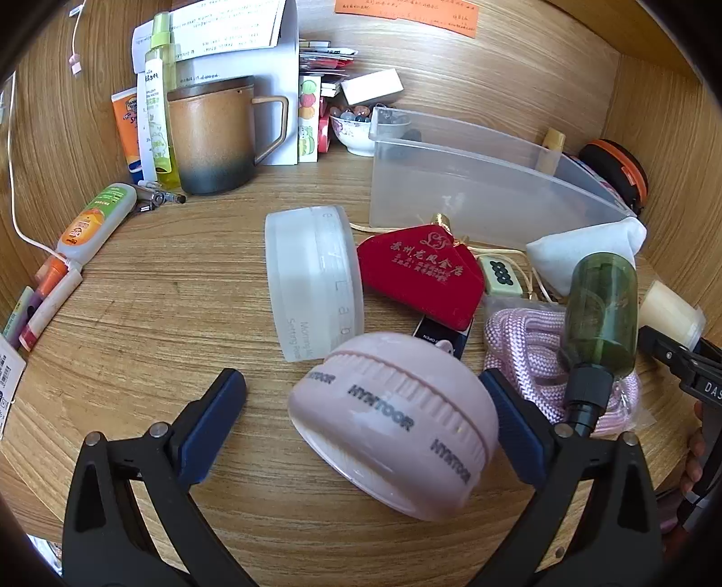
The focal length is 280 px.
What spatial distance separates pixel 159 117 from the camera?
7.67 inches

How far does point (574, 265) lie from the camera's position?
12.6cm

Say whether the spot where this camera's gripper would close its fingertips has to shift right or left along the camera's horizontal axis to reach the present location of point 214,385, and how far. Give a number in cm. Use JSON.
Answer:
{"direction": "left", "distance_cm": 5.4}

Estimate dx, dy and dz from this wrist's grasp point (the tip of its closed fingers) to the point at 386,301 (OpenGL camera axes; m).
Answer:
(0.015, 0.029, -0.026)

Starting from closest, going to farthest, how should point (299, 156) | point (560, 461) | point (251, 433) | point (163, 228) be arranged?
1. point (560, 461)
2. point (251, 433)
3. point (163, 228)
4. point (299, 156)

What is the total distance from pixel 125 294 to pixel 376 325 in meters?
0.17

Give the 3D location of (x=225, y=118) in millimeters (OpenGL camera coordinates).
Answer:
(-122, 155, -191)

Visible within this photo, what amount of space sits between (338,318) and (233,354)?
0.06m

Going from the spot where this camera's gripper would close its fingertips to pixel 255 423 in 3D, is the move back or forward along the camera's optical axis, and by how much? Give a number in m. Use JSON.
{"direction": "back", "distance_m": 0.030}

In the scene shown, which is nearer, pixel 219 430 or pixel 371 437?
pixel 371 437

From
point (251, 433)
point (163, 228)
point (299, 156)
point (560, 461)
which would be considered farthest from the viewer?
point (299, 156)

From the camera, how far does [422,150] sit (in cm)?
17.2

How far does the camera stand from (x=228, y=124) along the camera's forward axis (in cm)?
19.7

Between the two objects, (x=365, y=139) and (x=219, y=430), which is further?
(x=365, y=139)

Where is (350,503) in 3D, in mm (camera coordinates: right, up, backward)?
(-4, -79, -82)

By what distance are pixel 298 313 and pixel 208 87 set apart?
8.72 inches

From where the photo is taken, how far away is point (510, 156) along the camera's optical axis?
0.27 meters

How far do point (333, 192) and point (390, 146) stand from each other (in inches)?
3.35

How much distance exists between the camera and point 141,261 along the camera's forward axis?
16.3 cm

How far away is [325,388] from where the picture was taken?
0.228 ft

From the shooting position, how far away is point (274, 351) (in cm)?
12.7

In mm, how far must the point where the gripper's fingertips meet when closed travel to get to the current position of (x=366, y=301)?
38

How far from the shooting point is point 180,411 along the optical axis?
0.319 ft

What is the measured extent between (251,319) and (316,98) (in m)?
0.26

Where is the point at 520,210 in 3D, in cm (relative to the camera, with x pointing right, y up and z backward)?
(12.0, 6.1, -17.6)

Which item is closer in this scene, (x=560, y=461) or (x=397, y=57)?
(x=560, y=461)

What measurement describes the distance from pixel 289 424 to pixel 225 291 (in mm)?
89
